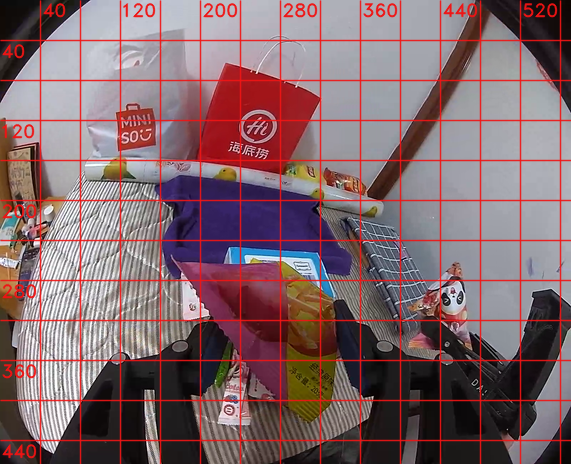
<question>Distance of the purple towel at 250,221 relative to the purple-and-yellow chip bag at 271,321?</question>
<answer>14.5 inches</answer>
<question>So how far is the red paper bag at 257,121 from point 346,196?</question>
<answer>13.5 inches</answer>
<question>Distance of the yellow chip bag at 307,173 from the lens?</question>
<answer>24.6 inches</answer>
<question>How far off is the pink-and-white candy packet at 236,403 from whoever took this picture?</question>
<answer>7.6 inches</answer>
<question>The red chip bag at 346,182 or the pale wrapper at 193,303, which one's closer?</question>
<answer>the pale wrapper</answer>
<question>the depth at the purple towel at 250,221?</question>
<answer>17.7 inches</answer>
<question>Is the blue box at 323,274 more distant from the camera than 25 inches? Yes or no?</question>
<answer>no</answer>
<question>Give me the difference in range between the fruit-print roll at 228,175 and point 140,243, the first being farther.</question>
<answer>5.6 inches</answer>
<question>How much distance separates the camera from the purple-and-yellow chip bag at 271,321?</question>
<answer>3.9 inches</answer>
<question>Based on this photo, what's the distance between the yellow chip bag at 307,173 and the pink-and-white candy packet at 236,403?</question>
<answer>23.6 inches</answer>
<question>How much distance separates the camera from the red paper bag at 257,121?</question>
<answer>16.8 inches</answer>
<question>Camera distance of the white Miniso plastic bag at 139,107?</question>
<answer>11.3 inches</answer>
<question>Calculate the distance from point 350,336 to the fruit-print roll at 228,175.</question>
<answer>17.4 inches</answer>
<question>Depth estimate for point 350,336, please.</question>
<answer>3.3 inches</answer>
